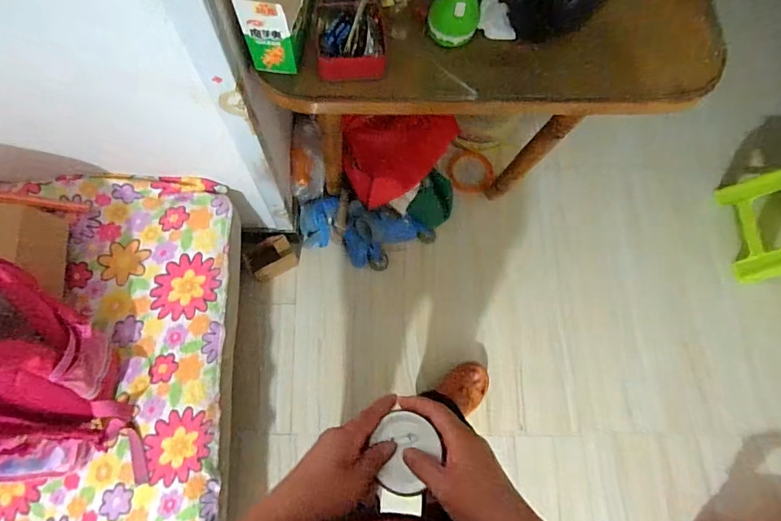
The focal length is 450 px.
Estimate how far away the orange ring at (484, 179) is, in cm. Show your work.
Edges: (445, 171), (494, 171)
True size ≈ 14.9 cm
Size in the image = 494 - 445 = 49 px
Depth = focal length * true size / size in the image = 450 * 14.9 / 49 = 136.8 cm
